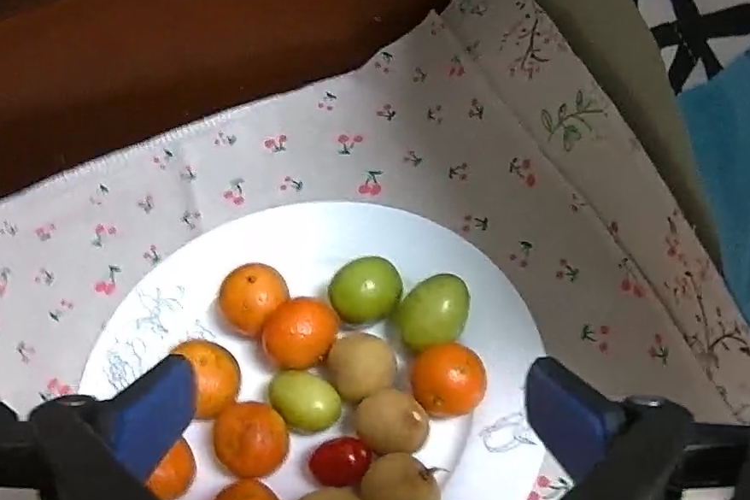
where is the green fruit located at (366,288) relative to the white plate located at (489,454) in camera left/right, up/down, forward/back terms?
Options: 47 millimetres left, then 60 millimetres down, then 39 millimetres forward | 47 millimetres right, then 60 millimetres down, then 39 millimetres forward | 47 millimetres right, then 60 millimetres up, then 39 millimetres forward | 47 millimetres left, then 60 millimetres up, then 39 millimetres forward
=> 47 millimetres left, then 60 millimetres up, then 39 millimetres forward
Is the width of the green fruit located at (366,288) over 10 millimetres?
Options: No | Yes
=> Yes
